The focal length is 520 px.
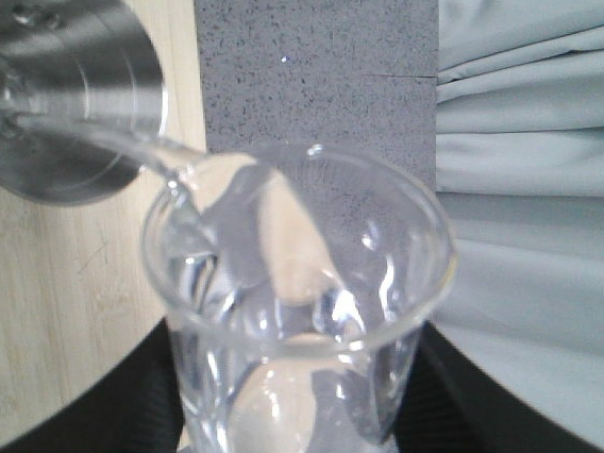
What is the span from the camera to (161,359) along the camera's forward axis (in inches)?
3.60

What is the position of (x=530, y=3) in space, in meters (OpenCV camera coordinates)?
(0.200, -0.195, 0.456)

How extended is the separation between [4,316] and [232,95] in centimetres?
17.7

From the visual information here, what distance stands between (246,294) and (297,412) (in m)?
0.028

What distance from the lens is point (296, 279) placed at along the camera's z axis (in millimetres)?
114

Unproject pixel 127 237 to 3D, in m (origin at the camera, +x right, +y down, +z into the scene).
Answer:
(-0.088, 0.006, 0.263)

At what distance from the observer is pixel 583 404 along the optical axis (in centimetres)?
51.4

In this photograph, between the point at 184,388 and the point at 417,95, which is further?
the point at 417,95

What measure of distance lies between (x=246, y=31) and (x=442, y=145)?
0.931ft

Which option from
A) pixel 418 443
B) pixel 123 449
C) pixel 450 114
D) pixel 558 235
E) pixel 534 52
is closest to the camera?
pixel 123 449

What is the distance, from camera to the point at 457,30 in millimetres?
505

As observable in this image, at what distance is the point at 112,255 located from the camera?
0.846ft

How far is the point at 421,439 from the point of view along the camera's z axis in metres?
0.096

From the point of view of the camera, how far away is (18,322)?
228 mm

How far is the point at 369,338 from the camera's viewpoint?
9.9 centimetres

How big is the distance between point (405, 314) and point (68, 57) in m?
0.094

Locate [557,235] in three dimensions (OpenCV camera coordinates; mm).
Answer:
(240, 8, 495)

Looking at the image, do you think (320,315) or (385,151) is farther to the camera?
(385,151)

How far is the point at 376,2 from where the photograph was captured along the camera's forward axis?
1.418ft

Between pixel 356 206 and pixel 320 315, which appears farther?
pixel 356 206

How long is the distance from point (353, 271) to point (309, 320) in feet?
0.057

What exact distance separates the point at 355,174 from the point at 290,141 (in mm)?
222

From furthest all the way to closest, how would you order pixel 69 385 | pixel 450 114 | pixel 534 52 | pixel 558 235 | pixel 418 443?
pixel 450 114 > pixel 558 235 > pixel 534 52 > pixel 69 385 > pixel 418 443
